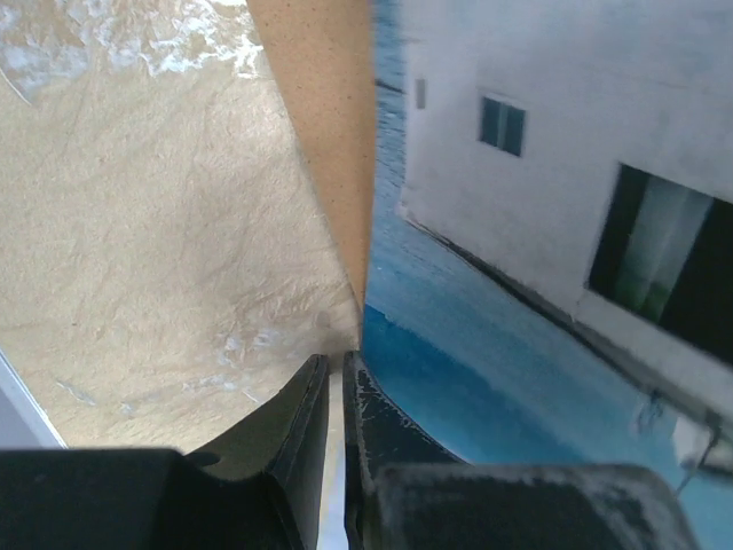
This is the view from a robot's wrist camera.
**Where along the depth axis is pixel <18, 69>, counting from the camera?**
12.4 centimeters

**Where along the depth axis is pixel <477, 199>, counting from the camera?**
12.1 centimeters

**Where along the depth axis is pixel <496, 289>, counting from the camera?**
12.7 centimeters

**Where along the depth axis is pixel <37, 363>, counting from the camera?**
15.7 centimeters

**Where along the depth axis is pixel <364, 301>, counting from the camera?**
14.2 centimeters

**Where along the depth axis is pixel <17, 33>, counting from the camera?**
12.0 centimeters

